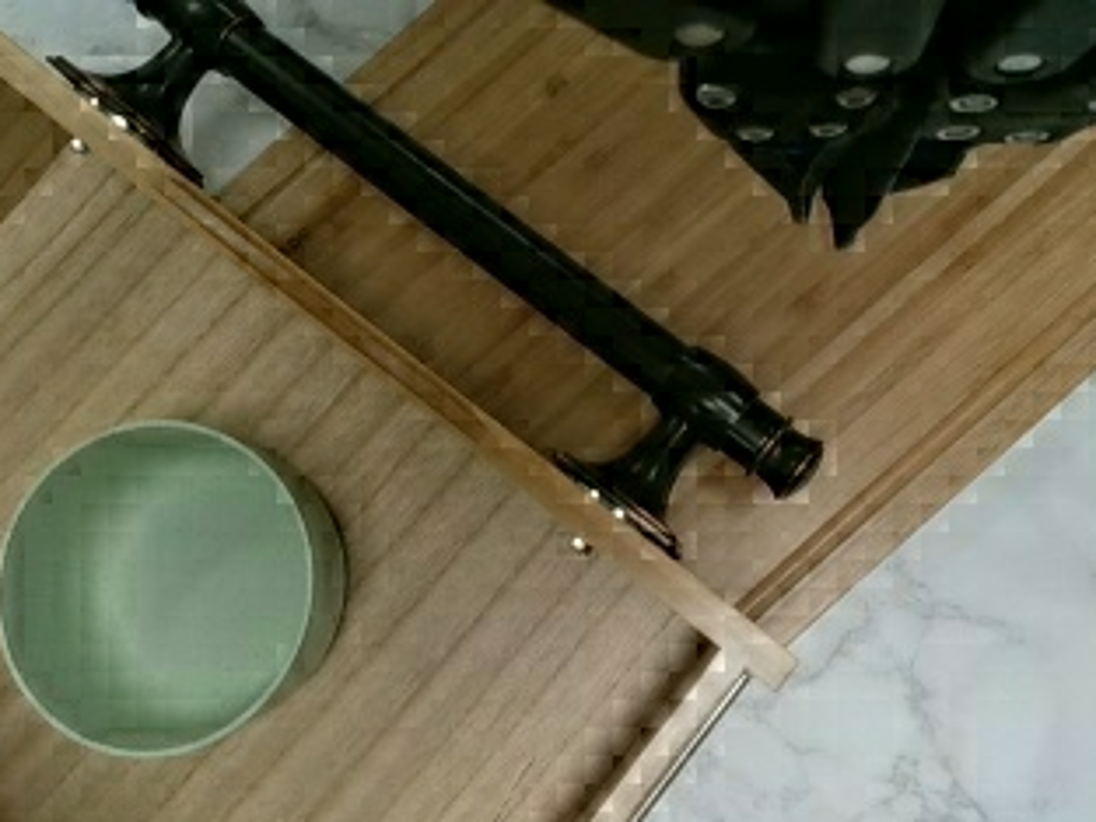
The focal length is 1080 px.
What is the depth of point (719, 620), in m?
0.317
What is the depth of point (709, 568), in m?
0.419
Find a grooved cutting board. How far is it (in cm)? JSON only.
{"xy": [978, 299], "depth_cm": 42.8}
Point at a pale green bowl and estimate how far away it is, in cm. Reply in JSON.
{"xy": [155, 585], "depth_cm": 41.1}
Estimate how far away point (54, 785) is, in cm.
41.0
